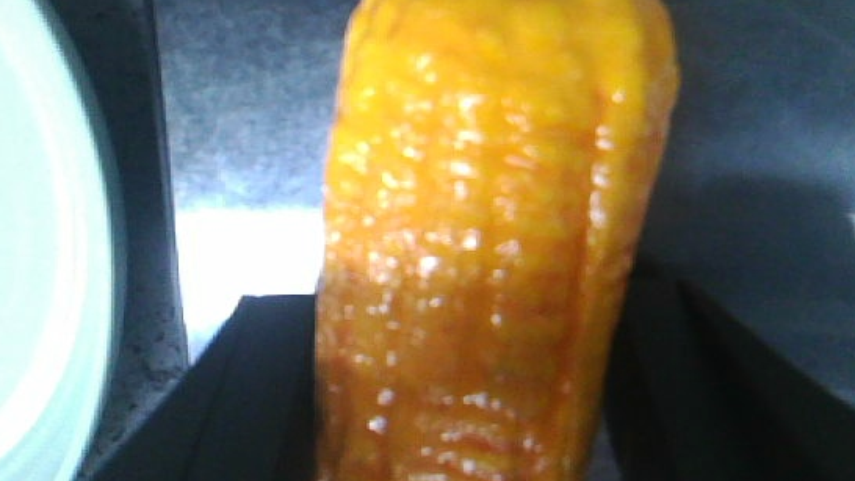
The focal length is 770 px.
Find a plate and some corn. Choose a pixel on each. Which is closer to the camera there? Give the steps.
Plate: pixel (35, 227), depth ≈ 18.3 cm
Corn: pixel (508, 79), depth ≈ 9.1 cm
Depths: 9.1 < 18.3
Closer to the camera: corn
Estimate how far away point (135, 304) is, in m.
0.185
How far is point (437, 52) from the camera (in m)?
0.092
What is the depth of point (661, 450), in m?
0.085
